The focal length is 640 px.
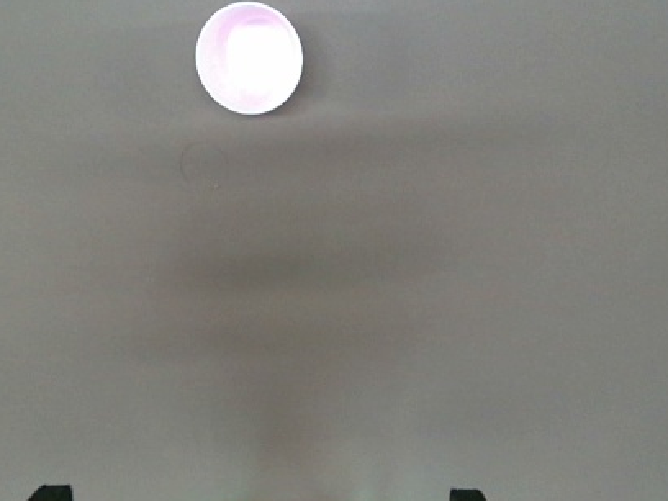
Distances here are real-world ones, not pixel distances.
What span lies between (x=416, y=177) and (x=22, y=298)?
394 millimetres

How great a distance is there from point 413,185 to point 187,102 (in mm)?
210

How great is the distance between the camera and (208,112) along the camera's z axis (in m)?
0.54

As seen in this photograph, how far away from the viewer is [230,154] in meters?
0.56

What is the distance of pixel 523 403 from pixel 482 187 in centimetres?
24.2

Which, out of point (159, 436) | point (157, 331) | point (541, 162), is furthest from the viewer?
point (159, 436)

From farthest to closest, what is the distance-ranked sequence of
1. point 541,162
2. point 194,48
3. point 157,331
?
point 157,331 > point 541,162 > point 194,48

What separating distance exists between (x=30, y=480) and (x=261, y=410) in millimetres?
280

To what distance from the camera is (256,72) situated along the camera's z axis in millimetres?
508

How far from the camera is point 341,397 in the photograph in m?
0.66

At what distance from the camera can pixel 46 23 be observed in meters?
0.51

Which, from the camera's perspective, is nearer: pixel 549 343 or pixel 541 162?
pixel 541 162

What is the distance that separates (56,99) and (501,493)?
61.1cm

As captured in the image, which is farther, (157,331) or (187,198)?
(157,331)

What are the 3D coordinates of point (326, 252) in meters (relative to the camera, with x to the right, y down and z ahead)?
(-0.007, 0.002, 0.594)

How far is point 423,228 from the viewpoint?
0.59 metres

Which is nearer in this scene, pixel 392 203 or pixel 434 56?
pixel 434 56

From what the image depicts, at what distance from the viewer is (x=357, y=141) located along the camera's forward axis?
0.56 metres

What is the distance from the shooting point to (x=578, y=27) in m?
0.53

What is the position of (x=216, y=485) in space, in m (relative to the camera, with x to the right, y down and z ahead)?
(-0.131, 0.262, 0.696)

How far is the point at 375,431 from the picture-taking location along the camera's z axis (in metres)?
0.67

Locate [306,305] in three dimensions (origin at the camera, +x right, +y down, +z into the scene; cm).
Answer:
(-2.7, 5.3, 61.4)

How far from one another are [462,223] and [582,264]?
4.86 inches
